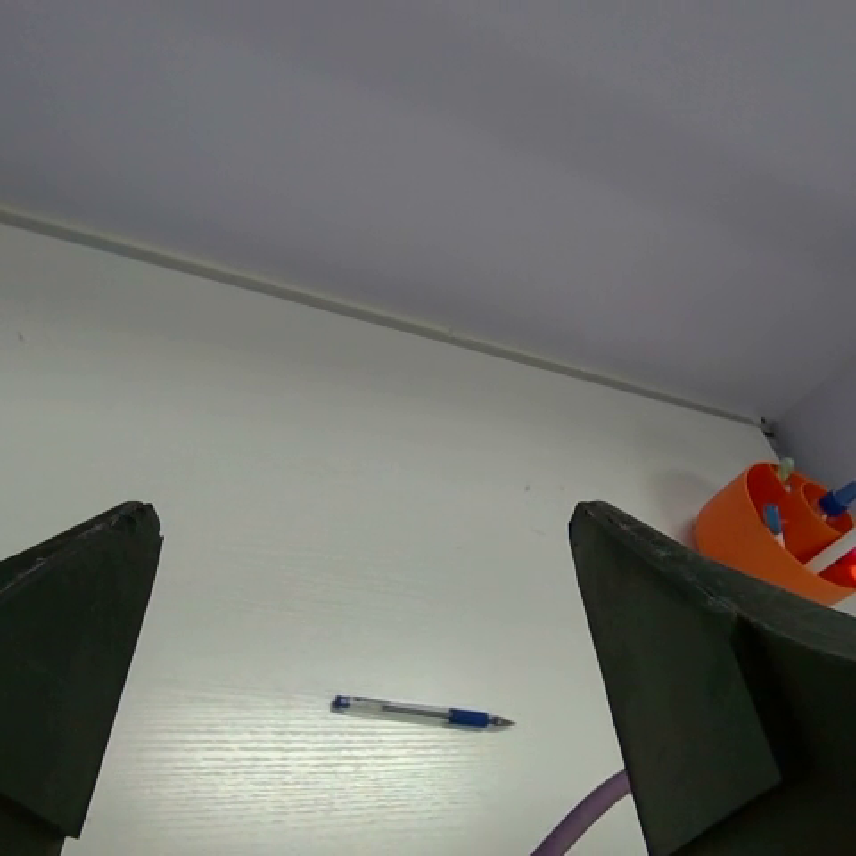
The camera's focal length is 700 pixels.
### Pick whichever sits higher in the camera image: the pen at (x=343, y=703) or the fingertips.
The fingertips

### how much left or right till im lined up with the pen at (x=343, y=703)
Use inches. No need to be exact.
Left: 1 in

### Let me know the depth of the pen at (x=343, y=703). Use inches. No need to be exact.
18 in

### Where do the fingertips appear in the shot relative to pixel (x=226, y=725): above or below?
Above

